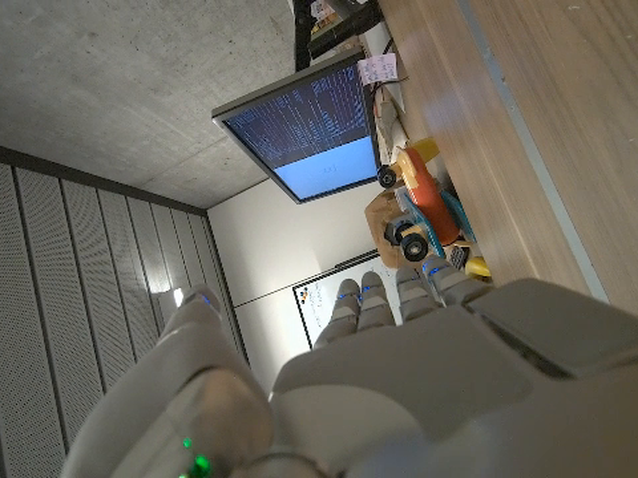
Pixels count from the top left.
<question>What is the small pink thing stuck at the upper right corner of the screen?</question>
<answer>A sticky note</answer>
<question>What's the depth of the point seen at (420,218) in this frame?</question>
<answer>697 mm</answer>
<question>The table seen at (578,120) from the point seen at (420,218), distance?</question>
<answer>478 mm</answer>
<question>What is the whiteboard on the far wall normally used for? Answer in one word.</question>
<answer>Writing</answer>
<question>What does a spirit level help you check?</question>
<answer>Whether a surface is level</answer>
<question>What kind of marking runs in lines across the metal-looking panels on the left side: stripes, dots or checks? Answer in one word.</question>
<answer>Stripes</answer>
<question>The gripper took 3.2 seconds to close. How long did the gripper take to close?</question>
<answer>3.2 seconds</answer>
